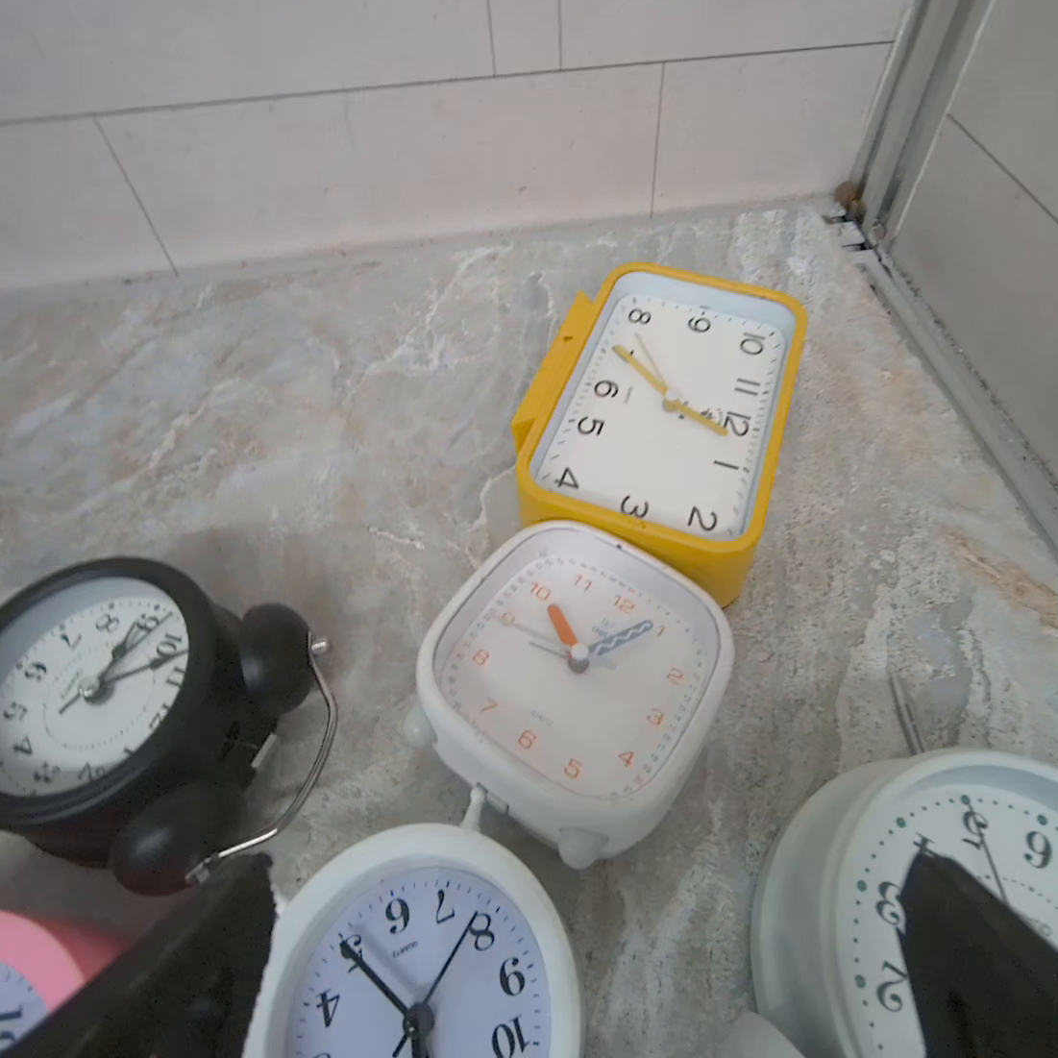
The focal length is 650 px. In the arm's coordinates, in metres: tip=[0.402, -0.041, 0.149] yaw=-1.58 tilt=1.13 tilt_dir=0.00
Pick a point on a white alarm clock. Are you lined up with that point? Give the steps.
White alarm clock: pixel (573, 663)
Spot straight below the gripper: (599, 970)
Gap right in the picture ≈ -0.009 m
Gap up in the picture ≈ 0.075 m
Picture right, in the arm's axes = (cos(yaw), sin(yaw)) = (cos(-1.58), sin(-1.58)) = (-0.009, -1.000)
Picture up, in the arm's axes = (-sin(yaw), cos(yaw)) = (1.000, -0.009)
Move = gap right × picture right + gap up × picture up = -0.009 × (-0.009, -1.000) + 0.075 × (1.000, -0.009) = (0.075, 0.008) m
Goal = tip + move = (0.402, -0.041) + (0.075, 0.008) = (0.477, -0.033) m
Distance to move = √(0.075² + 0.008²) = 0.075 m
Lined up (within 0.02 m)? 0.075 ≥ 0.02, so no
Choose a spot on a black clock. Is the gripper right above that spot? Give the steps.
Black clock: pixel (111, 695)
Spot straight below the gripper: (599, 970)
Gap right in the picture ≈ -0.150 m
Gap up in the picture ≈ 0.061 m
Picture right, in the arm's axes = (cos(yaw), sin(yaw)) = (cos(-1.58), sin(-1.58)) = (-0.009, -1.000)
Picture up, in the arm's axes = (-sin(yaw), cos(yaw)) = (1.000, -0.009)
Move = gap right × picture right + gap up × picture up = -0.150 × (-0.009, -1.000) + 0.061 × (1.000, -0.009) = (0.062, 0.149) m
Goal = tip + move = (0.402, -0.041) + (0.062, 0.149) = (0.464, 0.108) m
Distance to move = √(0.062² + 0.149²) = 0.161 m
Lined up (within 0.02 m)? 0.161 ≥ 0.02, so no
